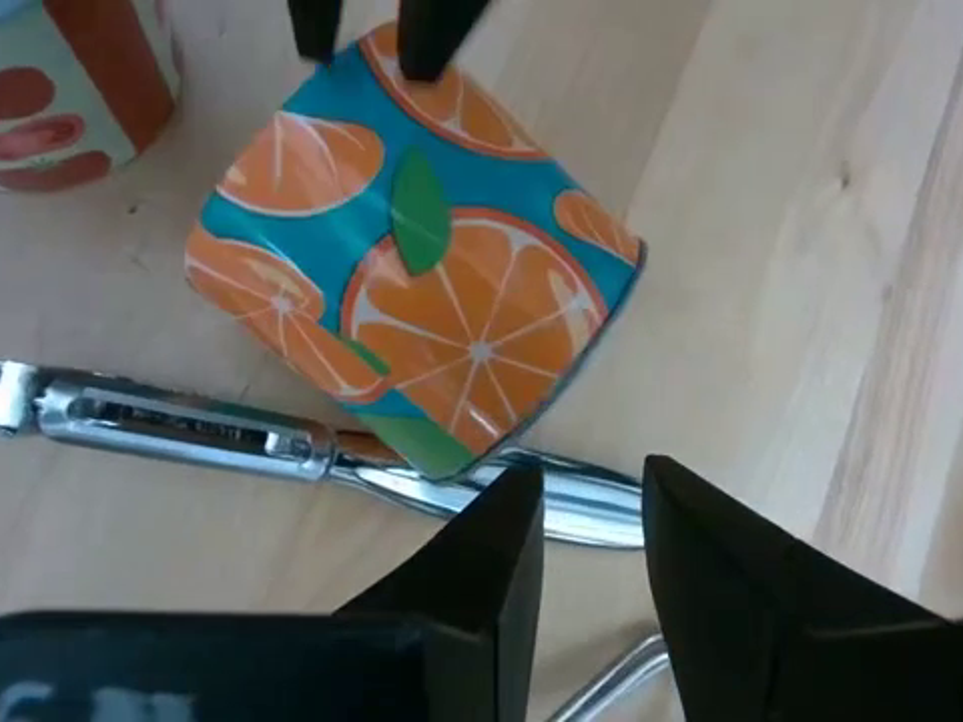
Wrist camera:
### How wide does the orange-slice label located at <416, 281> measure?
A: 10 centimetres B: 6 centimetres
B

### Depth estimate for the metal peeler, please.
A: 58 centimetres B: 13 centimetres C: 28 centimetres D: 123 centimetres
B

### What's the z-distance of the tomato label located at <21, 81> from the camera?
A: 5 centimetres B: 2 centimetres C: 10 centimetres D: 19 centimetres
C

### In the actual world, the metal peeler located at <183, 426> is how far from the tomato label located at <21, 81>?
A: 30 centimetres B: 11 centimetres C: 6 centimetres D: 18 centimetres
C

